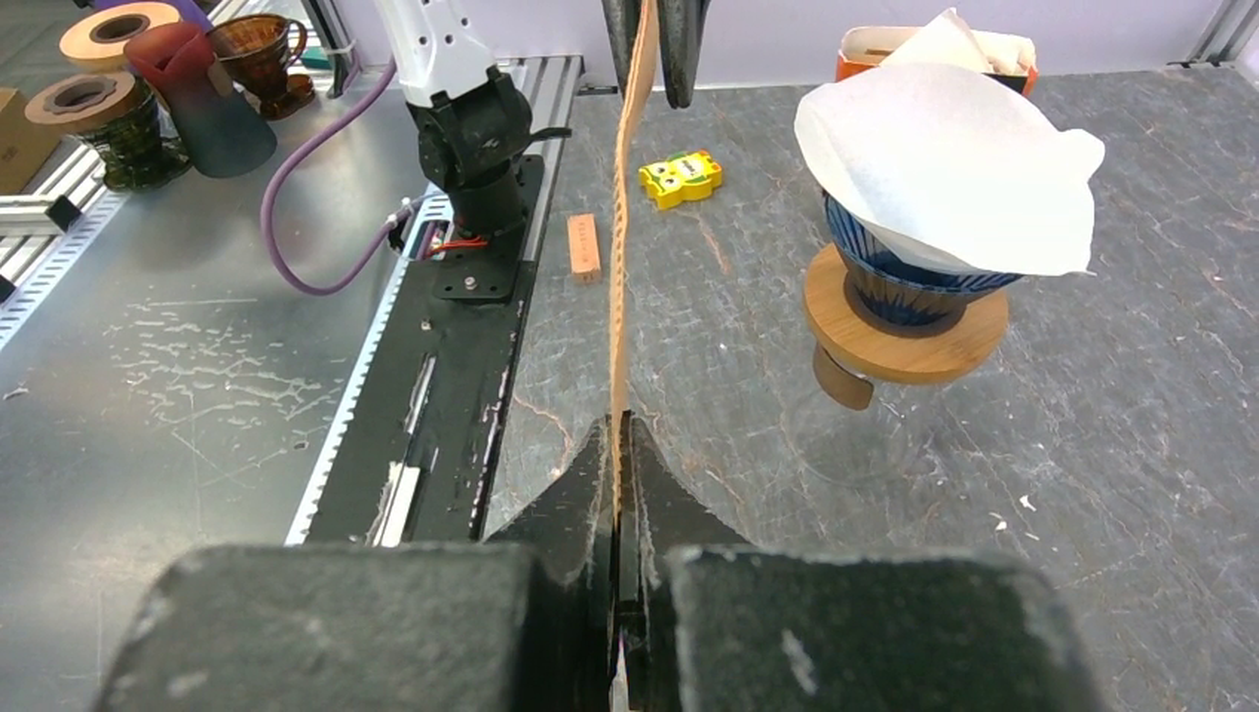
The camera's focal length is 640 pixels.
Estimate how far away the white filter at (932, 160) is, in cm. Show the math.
Actual span ≈ 13.0 cm
Opposite edges: (810, 91), (1090, 250)
Apparent span = √((1090 − 810)² + (250 − 91)²) = 322 px
Distance from the camera = focal length × actual span ÷ apparent span = 640 × 13.0 ÷ 322 = 25.8 cm
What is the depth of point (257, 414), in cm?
49.8
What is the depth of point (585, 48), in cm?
78.3
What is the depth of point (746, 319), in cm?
51.6
